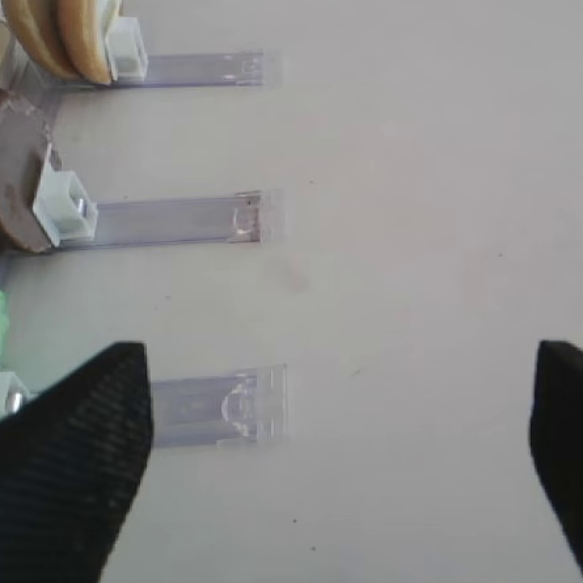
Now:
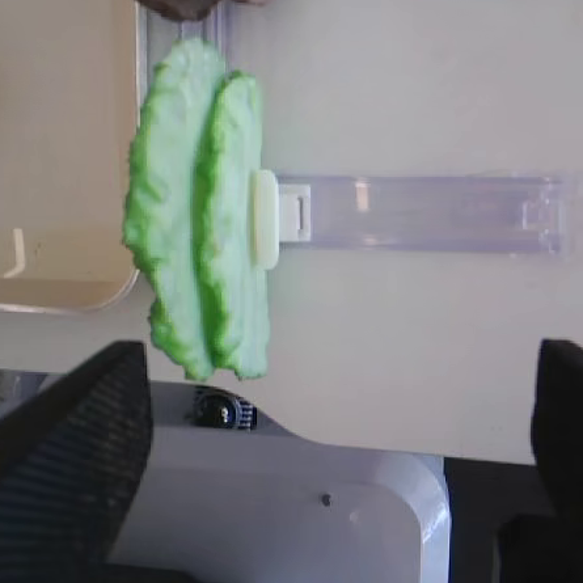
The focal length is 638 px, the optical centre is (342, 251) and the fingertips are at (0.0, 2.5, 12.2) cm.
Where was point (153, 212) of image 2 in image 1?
out of view
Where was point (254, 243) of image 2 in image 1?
out of view
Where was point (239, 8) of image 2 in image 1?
[15, 277]
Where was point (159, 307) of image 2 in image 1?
out of view
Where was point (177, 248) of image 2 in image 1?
out of view
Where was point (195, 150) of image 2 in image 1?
out of view
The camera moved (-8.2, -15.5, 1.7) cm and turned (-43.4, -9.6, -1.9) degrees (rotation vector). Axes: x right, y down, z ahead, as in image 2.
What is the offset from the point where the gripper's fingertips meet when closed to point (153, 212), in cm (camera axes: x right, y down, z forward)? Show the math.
Match in image 1: out of view, so can't triangulate
Depth by eye ≈ 17.2 cm
Right of the camera = (x − centre x) × depth ÷ focal length = (153 − 342) × 17.2 ÷ 638 = -5.1 cm
Down from the camera = (y − centre y) × depth ÷ focal length = (212 − 251) × 17.2 ÷ 638 = -1.1 cm
Offset = (right, down, depth) − fingertips = (-5.1, -1.1, 17.2) − (0.0, 2.5, 12.2) = (-5.1, -3.6, 5.0) cm
Is that point where the fingertips would close? no
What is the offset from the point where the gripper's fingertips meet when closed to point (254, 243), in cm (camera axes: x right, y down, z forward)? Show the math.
Match in image 1: out of view, so can't triangulate
Depth by eye ≈ 24.1 cm
Right of the camera = (x − centre x) × depth ÷ focal length = (254 − 342) × 24.1 ÷ 638 = -3.3 cm
Down from the camera = (y − centre y) × depth ÷ focal length = (243 − 251) × 24.1 ÷ 638 = -0.3 cm
Offset = (right, down, depth) − fingertips = (-3.3, -0.3, 24.1) − (0.0, 2.5, 12.2) = (-3.3, -2.8, 11.9) cm
Is that point where the fingertips would close? no
